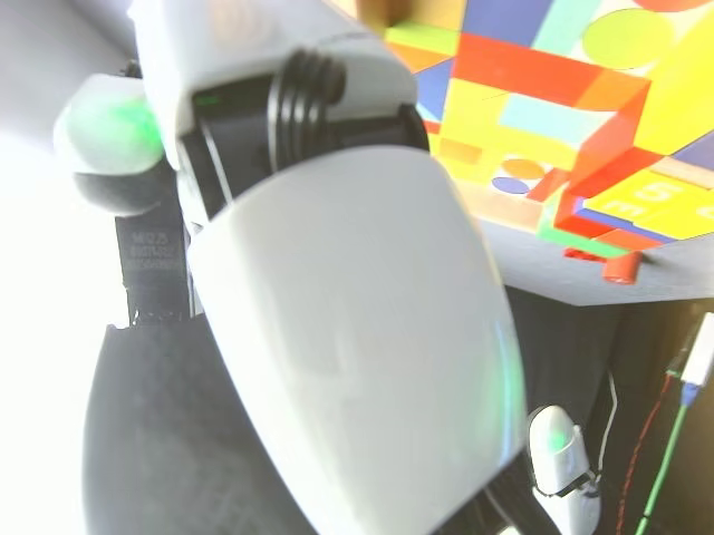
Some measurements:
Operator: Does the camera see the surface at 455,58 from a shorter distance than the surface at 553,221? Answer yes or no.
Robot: yes
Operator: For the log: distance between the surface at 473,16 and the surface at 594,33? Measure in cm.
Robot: approx. 4.4 centimetres
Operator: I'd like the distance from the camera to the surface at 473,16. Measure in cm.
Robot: approx. 13.3 centimetres
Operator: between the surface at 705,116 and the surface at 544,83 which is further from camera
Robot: the surface at 544,83
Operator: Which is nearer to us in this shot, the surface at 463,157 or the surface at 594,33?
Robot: the surface at 594,33
